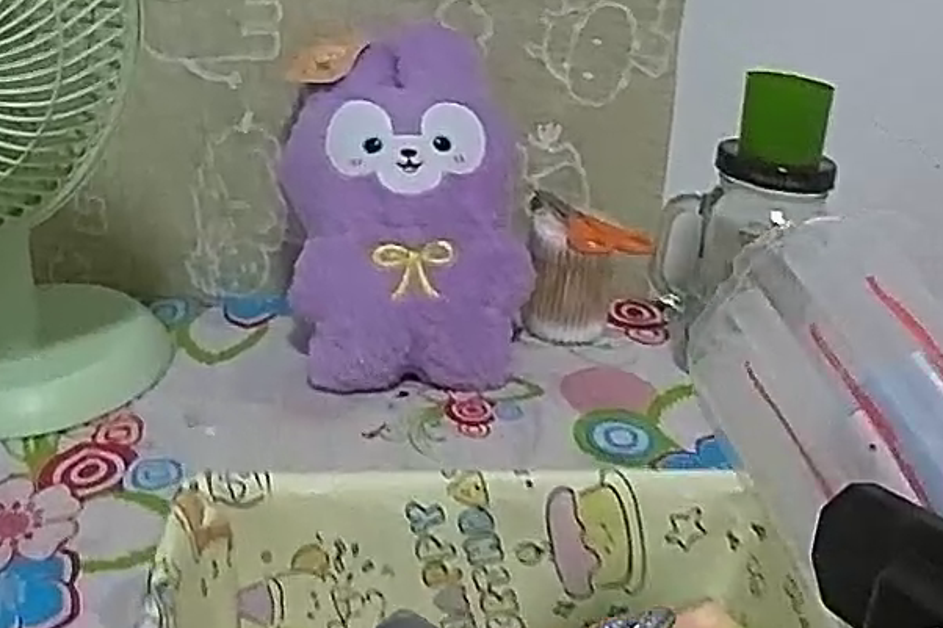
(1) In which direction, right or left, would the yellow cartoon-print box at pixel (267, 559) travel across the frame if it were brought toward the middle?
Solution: Right
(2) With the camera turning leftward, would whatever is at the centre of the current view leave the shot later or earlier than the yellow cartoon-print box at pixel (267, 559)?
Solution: Earlier
